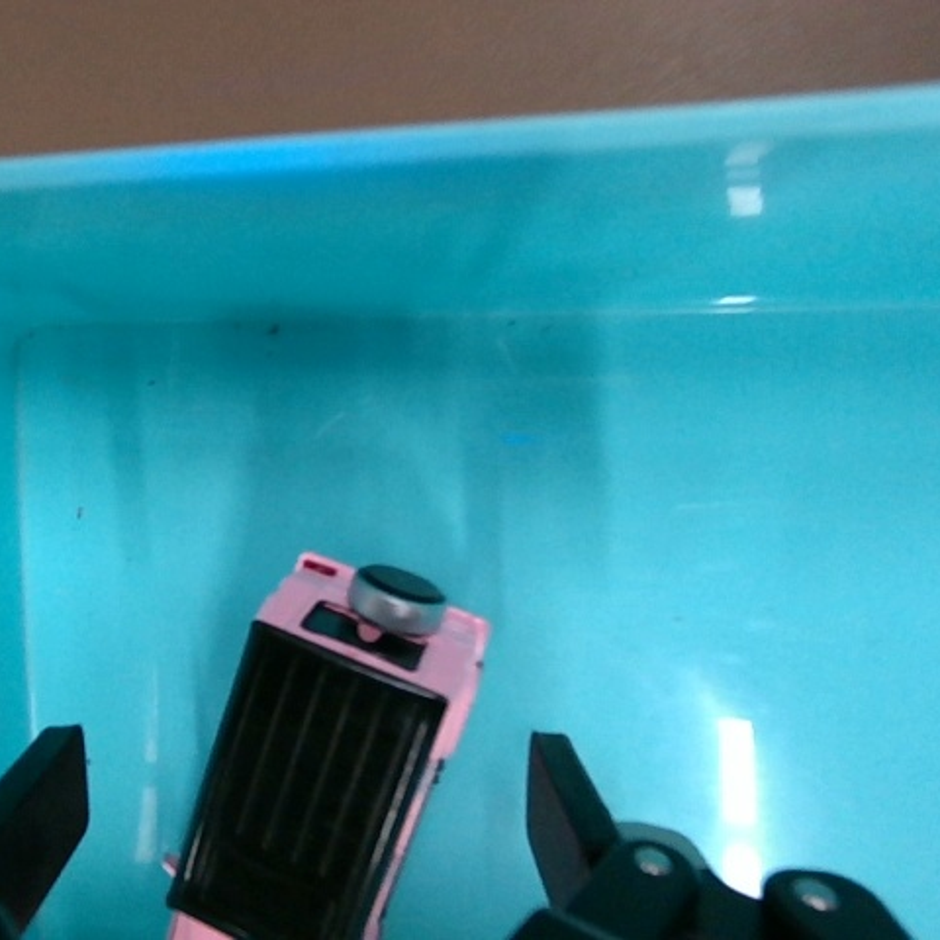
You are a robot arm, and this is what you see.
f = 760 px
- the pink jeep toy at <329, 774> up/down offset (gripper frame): Down by 0.004 m.
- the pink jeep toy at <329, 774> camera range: 0.160 m.
